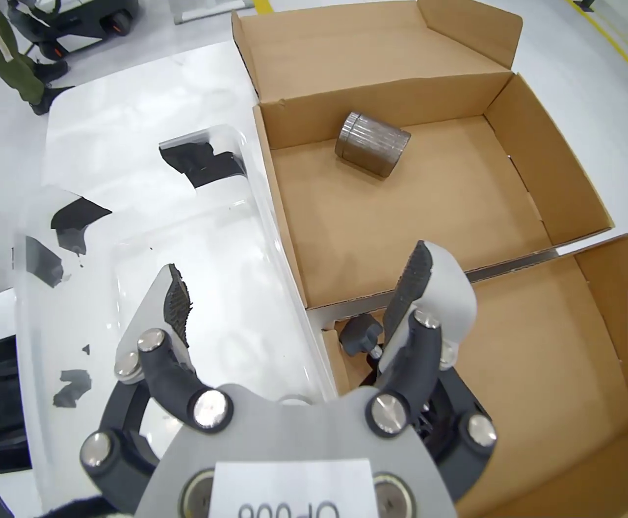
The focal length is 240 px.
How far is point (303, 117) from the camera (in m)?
0.26
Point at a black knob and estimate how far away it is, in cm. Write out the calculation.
Pixel: (361, 332)
Endpoints: (359, 352), (362, 313)
Size in the image = sqrt((362 - 359)^2 + (352 - 313)^2) = 39 px
Physical size ≈ 2.7 cm
Distance from the camera = focal length * physical size / size in the image = 240 * 2.7 / 39 = 16.6 cm
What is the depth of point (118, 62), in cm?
119.6
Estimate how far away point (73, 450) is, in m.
0.21
